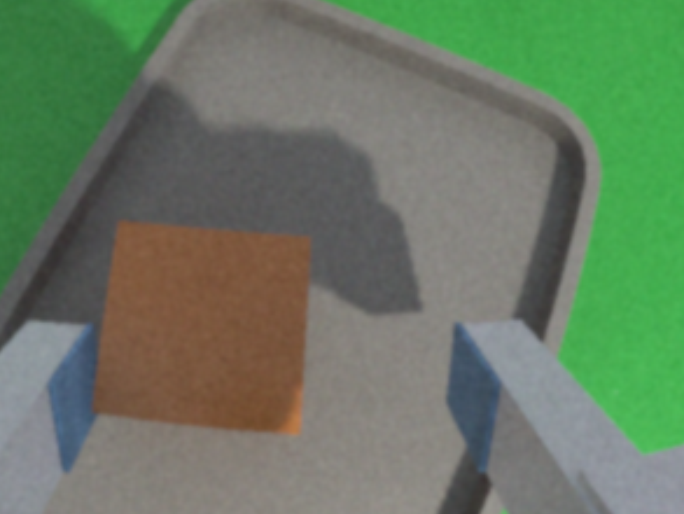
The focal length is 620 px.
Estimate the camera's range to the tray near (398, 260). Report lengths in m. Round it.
0.17 m
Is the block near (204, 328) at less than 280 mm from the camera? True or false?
true
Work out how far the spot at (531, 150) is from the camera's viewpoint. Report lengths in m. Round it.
0.19 m
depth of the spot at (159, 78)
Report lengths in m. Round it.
0.17 m
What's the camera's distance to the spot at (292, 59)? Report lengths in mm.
187 mm
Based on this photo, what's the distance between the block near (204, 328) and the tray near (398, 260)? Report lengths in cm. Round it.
7 cm
